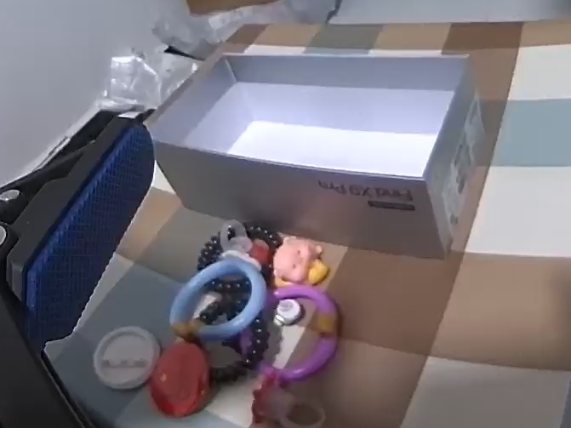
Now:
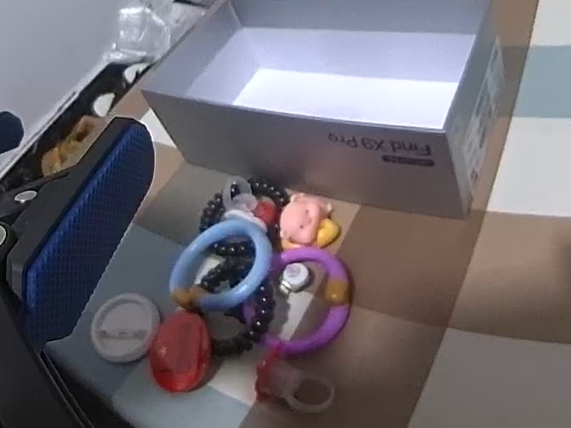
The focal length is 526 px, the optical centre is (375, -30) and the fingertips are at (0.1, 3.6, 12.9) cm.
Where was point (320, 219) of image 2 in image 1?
[311, 259]
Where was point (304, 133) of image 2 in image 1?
[295, 180]
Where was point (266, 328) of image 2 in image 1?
[261, 356]
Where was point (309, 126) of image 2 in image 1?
[300, 174]
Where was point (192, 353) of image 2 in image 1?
[191, 380]
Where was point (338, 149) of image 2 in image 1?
[327, 195]
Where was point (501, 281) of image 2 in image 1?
[479, 314]
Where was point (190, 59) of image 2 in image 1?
[187, 111]
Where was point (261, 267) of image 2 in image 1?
[256, 302]
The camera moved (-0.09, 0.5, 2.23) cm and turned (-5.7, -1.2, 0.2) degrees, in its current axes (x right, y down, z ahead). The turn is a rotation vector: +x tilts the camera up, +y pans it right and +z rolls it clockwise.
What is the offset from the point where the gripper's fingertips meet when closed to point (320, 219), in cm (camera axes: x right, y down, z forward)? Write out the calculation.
Same point in image 1: (311, 259)
Lens distortion: too large to triangulate
Estimated depth ≈ 22.0 cm
Right of the camera ≈ -2.5 cm
Down from the camera ≈ 11.3 cm
Offset = (right, down, depth) - fingertips = (-2.5, 11.3, 22.0) - (0.1, 3.6, 12.9) = (-2.6, 7.7, 9.1) cm
Between the fingers? no
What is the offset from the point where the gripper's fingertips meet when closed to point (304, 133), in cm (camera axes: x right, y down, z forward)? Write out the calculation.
Same point in image 1: (295, 180)
Lens distortion: too large to triangulate
Estimated depth ≈ 22.4 cm
Right of the camera ≈ -3.2 cm
Down from the camera ≈ 7.2 cm
Offset = (right, down, depth) - fingertips = (-3.2, 7.2, 22.4) - (0.1, 3.6, 12.9) = (-3.3, 3.6, 9.5) cm
Between the fingers? no
